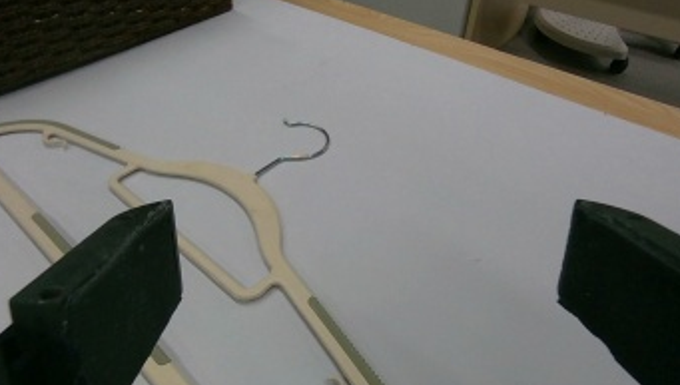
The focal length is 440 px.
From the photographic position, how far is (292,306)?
23.9cm

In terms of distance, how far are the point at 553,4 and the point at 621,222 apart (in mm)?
1488

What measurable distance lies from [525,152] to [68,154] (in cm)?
35.5

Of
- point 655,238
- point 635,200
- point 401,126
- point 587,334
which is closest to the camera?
point 655,238

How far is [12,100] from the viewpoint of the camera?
1.248 ft

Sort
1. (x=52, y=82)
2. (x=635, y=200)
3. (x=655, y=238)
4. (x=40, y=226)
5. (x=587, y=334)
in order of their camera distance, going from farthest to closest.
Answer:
(x=52, y=82)
(x=635, y=200)
(x=40, y=226)
(x=587, y=334)
(x=655, y=238)

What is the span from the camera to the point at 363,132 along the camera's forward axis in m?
0.36

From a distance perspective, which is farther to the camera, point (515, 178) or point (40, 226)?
point (515, 178)

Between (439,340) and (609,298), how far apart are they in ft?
0.51

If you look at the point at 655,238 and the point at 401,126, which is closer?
the point at 655,238

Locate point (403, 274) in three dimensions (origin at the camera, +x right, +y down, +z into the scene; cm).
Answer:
(3.7, 4.8, 25.6)

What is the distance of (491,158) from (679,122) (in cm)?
21.8

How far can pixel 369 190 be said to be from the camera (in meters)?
0.31

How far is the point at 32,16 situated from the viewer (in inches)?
14.62

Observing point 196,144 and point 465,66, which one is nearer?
point 196,144

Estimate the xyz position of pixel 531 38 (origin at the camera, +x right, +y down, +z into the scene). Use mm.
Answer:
(815, -655, 1856)

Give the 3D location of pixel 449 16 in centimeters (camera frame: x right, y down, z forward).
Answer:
(37.7, -60.4, 149.3)

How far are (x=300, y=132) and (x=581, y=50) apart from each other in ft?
5.51

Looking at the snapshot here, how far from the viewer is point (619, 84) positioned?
1.62m

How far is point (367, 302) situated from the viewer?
0.24 m

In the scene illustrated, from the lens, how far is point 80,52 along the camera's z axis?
0.41 m

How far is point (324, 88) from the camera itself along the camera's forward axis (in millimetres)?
405

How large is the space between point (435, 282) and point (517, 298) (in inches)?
1.80
